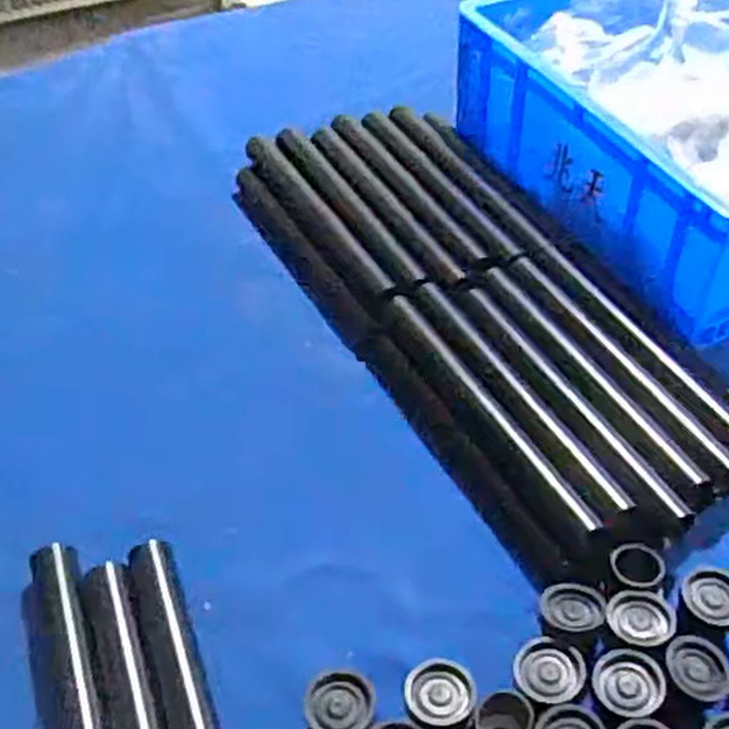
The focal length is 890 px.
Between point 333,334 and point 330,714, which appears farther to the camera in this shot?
point 333,334

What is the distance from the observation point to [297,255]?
2.249 ft

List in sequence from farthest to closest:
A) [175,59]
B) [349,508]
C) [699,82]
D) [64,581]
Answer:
[175,59]
[699,82]
[349,508]
[64,581]

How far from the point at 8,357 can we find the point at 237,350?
15.2 centimetres

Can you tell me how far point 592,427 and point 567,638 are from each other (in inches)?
5.51

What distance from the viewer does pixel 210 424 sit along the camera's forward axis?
58.9 cm

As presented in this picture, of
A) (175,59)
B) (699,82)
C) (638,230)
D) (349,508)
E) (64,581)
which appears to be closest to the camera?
(64,581)

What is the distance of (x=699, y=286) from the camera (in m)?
0.60

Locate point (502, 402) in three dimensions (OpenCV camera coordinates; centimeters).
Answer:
(8.8, 2.4, 55.9)

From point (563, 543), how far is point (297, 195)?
1.176ft

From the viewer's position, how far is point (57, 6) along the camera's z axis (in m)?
2.17

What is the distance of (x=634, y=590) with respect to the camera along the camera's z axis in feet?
1.55

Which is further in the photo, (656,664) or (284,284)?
(284,284)

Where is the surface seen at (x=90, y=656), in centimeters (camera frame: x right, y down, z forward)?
(-14.1, 15.1, 46.9)

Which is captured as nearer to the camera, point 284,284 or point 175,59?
point 284,284

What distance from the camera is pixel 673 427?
1.764 feet

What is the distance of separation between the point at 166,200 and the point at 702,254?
17.08 inches

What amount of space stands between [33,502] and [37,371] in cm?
10.0

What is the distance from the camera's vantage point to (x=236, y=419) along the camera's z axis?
0.59m

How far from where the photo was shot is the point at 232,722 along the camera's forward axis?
1.481ft

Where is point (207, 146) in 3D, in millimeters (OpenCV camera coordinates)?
(-141, -198, 830)

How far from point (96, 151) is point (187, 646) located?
510 mm

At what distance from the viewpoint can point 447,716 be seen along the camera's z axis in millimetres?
429
